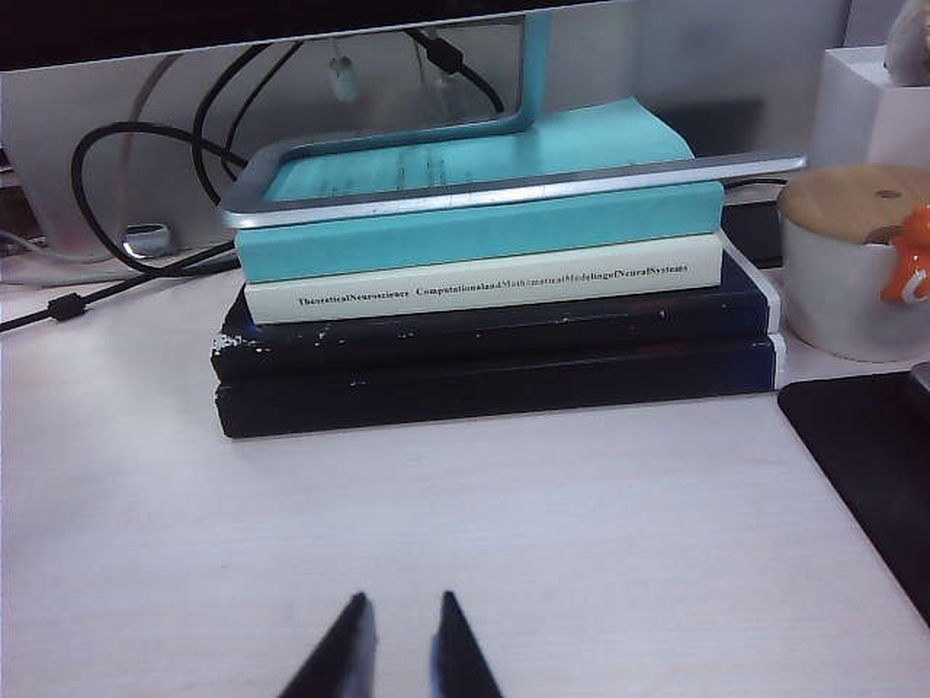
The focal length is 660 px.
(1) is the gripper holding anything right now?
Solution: no, nothing
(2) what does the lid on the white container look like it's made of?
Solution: wood
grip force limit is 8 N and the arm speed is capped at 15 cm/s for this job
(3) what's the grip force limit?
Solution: 8 N
(4) Sideways adjustment for the white cup at (850, 268)? No need to be exact. Reply in plain English.
Solution: Relative to the jaws, the side-to-side position of the white cup at (850, 268) is 0.20 m to the right.
(5) The white cup at (850, 268): how far in front of the fingers, along the direction the hand points? No need to be exact. Reply in plain English.
Solution: The forward offset of the white cup at (850, 268) from the gripper's fingertips along the gripper's axis is 0.25 m.
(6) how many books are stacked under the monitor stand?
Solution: four
